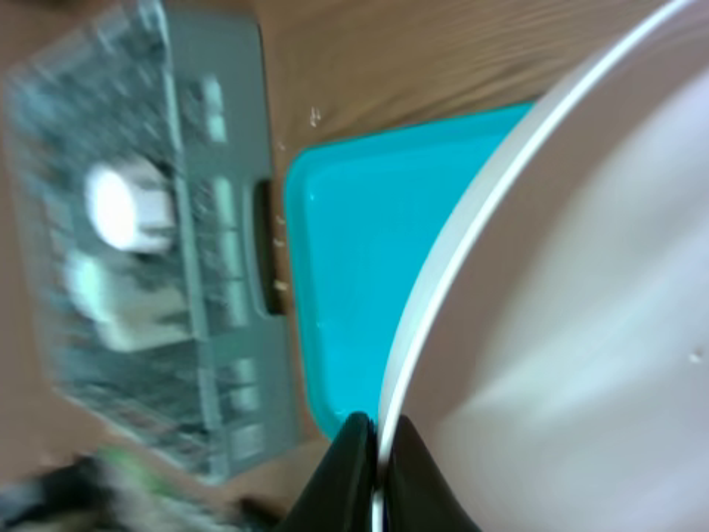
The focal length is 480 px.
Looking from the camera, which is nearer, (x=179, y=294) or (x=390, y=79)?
(x=390, y=79)

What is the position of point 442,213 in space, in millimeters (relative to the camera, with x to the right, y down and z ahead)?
(72, -43, 386)

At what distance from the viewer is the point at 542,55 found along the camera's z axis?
31.7 cm

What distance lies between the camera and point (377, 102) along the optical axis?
1.354ft

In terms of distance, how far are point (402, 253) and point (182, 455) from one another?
0.355 meters

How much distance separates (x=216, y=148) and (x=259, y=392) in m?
0.260

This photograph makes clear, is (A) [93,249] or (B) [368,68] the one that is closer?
(B) [368,68]

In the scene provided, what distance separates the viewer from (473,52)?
0.349 meters

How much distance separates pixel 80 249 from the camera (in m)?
0.740

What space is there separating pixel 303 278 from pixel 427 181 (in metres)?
0.174

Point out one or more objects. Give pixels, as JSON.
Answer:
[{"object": "large white plate", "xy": [647, 281]}]

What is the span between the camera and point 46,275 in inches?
32.07

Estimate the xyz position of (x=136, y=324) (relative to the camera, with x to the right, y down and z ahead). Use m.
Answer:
(-0.253, 0.068, 0.570)

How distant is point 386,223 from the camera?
16.69 inches

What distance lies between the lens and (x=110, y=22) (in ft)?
1.622

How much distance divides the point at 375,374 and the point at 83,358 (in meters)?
0.581

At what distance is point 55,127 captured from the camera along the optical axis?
72.9 centimetres
